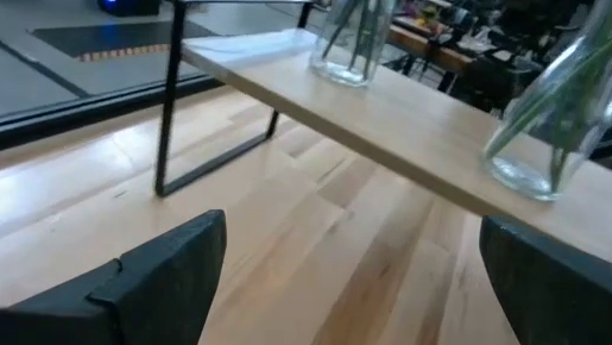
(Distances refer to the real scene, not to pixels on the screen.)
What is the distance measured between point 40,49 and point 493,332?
2746 mm

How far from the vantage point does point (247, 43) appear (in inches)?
13.42

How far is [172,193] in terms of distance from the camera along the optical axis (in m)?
0.377

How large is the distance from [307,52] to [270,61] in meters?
0.066

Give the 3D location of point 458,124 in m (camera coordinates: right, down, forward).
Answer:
(0.134, -0.042, 0.331)

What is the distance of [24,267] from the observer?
0.893ft

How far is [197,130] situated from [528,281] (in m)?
0.445

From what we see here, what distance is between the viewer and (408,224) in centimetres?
44.8

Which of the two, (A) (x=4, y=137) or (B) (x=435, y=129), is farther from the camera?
(A) (x=4, y=137)

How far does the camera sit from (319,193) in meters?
0.448

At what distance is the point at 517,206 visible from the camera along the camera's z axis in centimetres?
23.2

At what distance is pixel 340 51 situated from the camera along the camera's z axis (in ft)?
1.094

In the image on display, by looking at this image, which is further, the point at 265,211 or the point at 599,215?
the point at 265,211

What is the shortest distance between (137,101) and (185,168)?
125 mm

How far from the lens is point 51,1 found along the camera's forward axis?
2.976 metres

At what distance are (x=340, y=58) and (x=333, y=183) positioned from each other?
179 millimetres

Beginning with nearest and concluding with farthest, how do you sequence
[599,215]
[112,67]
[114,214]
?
[599,215] < [114,214] < [112,67]

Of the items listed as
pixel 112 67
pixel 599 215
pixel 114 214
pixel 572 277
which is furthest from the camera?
pixel 112 67

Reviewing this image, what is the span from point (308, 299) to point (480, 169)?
0.169 meters

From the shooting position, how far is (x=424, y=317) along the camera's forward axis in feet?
1.099

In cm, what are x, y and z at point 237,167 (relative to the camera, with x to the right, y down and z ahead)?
(-7.8, -0.6, 44.3)

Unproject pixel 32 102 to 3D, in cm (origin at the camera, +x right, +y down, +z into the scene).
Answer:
(-128.2, -32.8, 184.8)

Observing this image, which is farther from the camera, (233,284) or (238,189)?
(238,189)
